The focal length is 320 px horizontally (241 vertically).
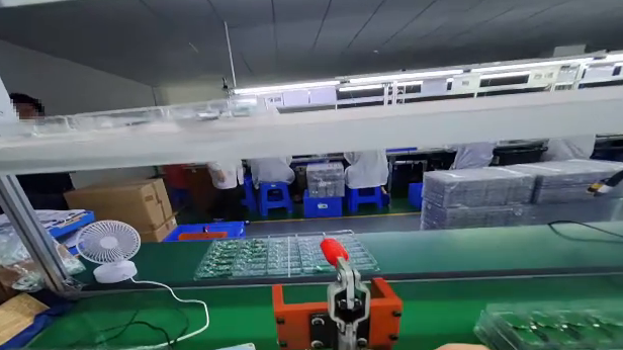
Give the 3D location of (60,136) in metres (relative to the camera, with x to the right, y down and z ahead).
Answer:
(-0.262, -0.055, 0.318)

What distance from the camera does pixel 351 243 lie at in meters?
1.000

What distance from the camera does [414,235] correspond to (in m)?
1.227

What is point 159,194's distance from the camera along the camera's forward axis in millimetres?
2274

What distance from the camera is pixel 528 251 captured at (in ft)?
3.833

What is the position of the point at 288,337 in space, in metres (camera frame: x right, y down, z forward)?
(-0.021, 0.212, 0.278)

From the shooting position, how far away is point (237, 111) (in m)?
0.329

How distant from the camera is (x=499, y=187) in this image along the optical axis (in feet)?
7.715

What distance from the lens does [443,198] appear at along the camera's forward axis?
91.45 inches

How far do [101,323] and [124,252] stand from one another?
261 millimetres

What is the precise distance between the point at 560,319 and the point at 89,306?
1.064m

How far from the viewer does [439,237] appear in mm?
1214

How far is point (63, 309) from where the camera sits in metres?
0.695

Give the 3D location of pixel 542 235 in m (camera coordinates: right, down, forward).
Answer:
(0.816, 0.297, 1.220)

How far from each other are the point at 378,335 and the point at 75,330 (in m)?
0.746
